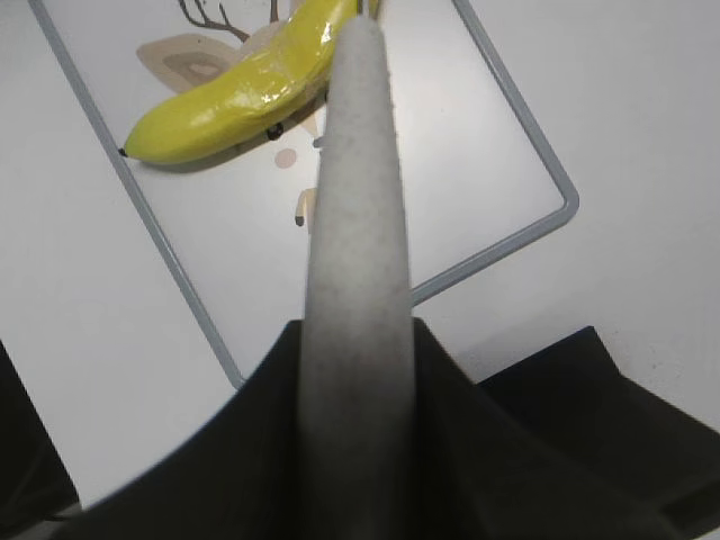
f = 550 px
### Could you estimate how far the point at x=703, y=334 is from the camera? Tell me briefly.
Maybe 0.294 meters.

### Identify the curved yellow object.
a banana

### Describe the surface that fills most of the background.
a plain white surface

### Say the depth of the point at x=137, y=177. Answer in a sentence.
That's 0.326 meters.

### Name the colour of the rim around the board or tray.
grey

### Given 0.16 meters, is the point at x=174, y=74 nearer the camera than that?
No.

### Which is nearer to us in this shot, the point at x=199, y=201 or the spot @ x=354, y=204? Answer in a sentence.
The spot @ x=354, y=204 is the nearer one.

